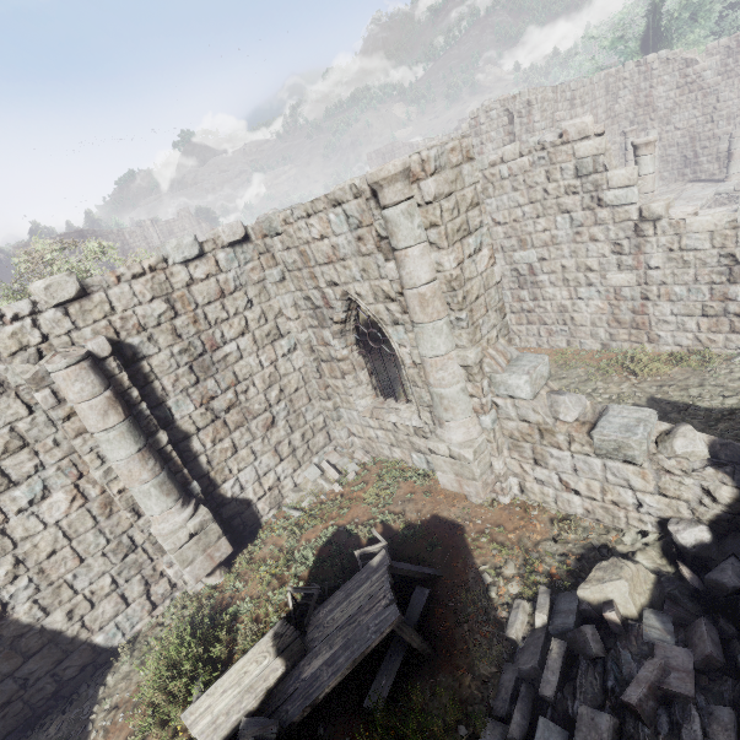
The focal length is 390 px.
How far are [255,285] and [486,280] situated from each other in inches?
208

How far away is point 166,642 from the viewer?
24.6 ft

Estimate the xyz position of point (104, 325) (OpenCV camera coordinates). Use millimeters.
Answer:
(-4861, -808, 7119)

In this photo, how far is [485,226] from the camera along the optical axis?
6499 mm

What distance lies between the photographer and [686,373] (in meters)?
9.68

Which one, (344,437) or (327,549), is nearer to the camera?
(327,549)

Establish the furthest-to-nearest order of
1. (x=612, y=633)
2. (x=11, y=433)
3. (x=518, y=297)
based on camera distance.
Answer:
1. (x=518, y=297)
2. (x=11, y=433)
3. (x=612, y=633)

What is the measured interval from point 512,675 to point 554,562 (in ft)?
6.41

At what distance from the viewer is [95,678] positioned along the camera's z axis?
730 centimetres

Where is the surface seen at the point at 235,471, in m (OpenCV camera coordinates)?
(-3.19, 2.40, 9.16)

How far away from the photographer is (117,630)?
766 cm

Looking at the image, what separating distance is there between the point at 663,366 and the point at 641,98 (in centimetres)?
2245

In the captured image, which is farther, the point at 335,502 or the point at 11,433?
the point at 335,502

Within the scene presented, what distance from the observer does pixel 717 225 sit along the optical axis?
8.85 meters

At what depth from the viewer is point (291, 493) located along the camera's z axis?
10.2 meters

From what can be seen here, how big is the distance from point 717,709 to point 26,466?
31.9 ft

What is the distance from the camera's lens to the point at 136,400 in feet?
24.0

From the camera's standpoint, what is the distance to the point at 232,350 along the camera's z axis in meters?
8.89

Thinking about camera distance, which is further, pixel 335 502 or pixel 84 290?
pixel 335 502

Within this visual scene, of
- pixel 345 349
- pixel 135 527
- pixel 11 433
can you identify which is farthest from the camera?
pixel 345 349

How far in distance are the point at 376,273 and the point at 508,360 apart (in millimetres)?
2860

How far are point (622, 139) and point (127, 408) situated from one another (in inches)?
1216

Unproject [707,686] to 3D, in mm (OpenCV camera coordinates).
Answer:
(3571, 3355, 4168)
